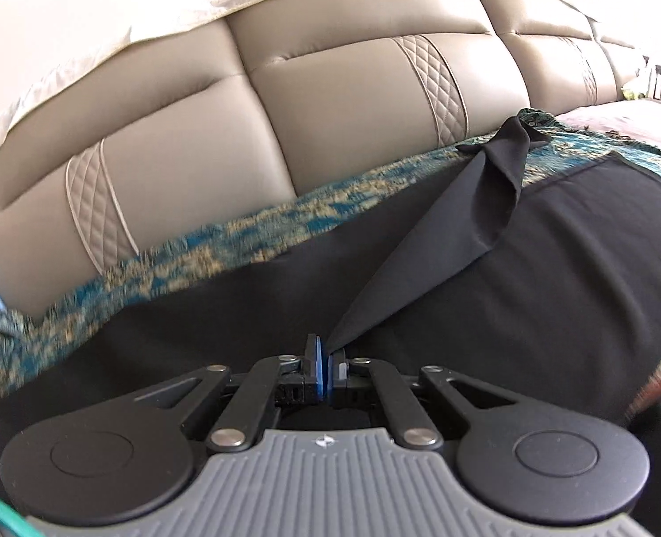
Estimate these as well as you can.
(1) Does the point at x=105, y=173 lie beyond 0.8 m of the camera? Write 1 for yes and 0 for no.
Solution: 0
